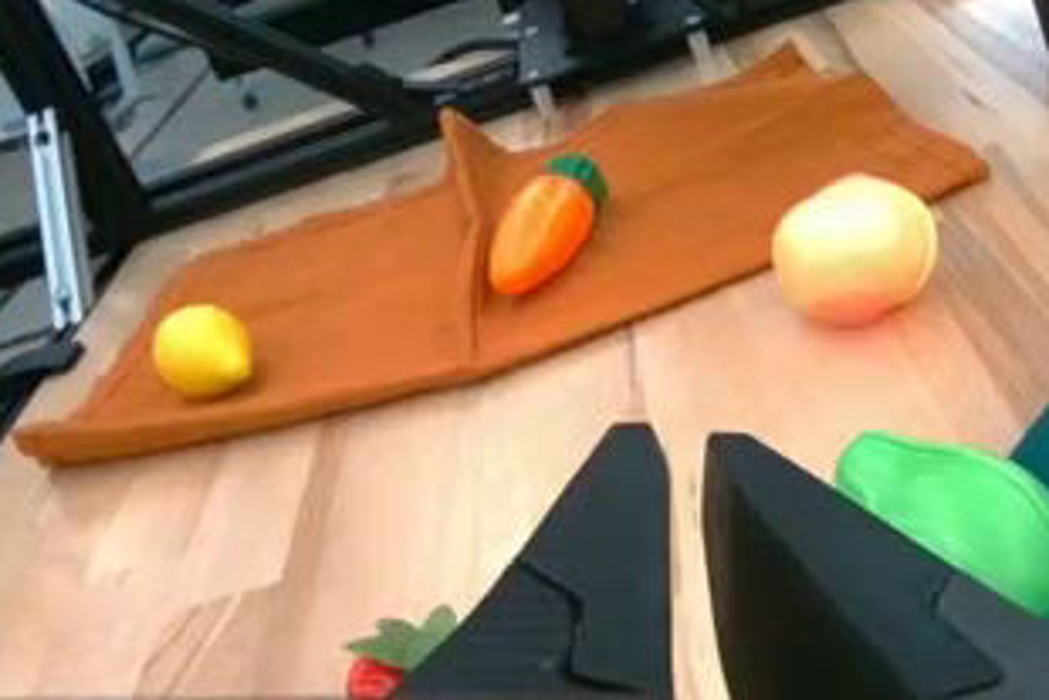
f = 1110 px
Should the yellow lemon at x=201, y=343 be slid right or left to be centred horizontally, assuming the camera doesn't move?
right
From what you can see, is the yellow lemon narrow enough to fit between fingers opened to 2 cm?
no
